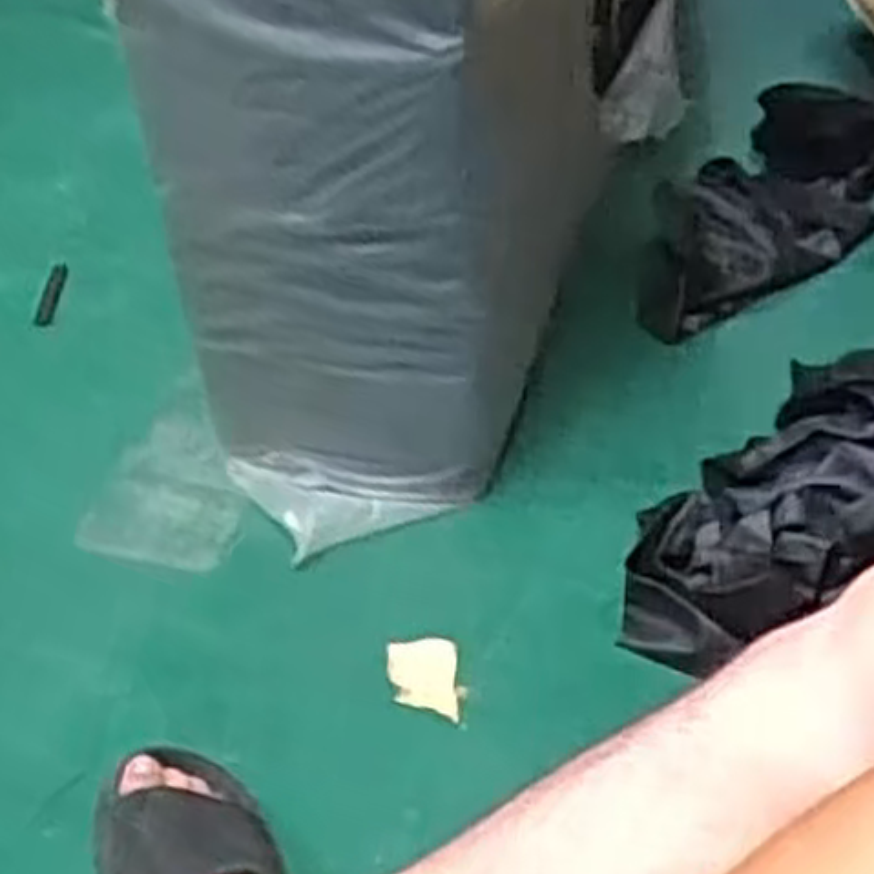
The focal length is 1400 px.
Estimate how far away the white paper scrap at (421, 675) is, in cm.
108.6
